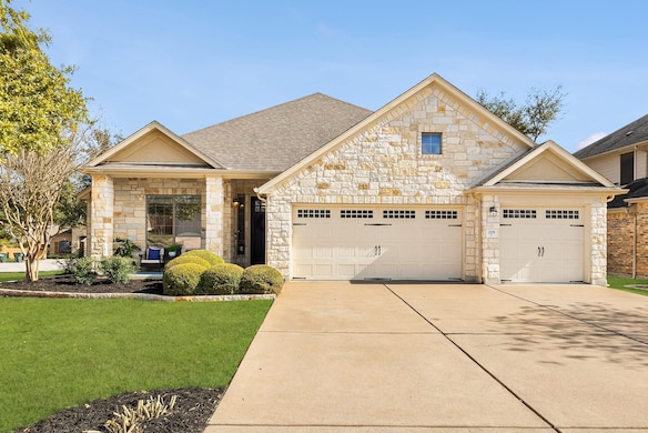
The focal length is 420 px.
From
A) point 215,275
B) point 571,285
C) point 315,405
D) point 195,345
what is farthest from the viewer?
point 571,285

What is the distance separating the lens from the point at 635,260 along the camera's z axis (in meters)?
16.5

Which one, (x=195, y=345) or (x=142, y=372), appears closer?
(x=142, y=372)

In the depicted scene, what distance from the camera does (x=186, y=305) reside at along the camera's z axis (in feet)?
31.0

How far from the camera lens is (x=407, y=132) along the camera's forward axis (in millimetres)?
13757

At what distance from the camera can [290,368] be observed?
5337mm

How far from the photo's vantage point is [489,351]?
6.07 metres

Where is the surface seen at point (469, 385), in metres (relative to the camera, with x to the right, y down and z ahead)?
(1.66, 1.92, 4.75)

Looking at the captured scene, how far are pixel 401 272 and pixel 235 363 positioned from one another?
362 inches

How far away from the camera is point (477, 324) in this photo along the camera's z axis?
7.72 m

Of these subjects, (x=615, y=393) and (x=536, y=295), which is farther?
(x=536, y=295)

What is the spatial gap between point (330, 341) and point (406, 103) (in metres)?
9.50

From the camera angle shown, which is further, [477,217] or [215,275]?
[477,217]

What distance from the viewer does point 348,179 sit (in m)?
13.7

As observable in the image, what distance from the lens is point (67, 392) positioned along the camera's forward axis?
4525 mm

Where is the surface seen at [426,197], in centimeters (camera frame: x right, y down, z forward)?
(335, -64, 1367)

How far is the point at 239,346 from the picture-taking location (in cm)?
620

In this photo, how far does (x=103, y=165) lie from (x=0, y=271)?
9061 mm

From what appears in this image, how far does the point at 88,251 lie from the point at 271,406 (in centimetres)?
1339

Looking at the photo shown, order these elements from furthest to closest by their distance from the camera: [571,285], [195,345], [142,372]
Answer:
[571,285] → [195,345] → [142,372]

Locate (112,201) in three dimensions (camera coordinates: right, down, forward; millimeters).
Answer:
(-7611, -544, 15243)

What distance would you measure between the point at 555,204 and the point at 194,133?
45.4 feet

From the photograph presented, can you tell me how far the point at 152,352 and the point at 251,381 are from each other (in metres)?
1.88
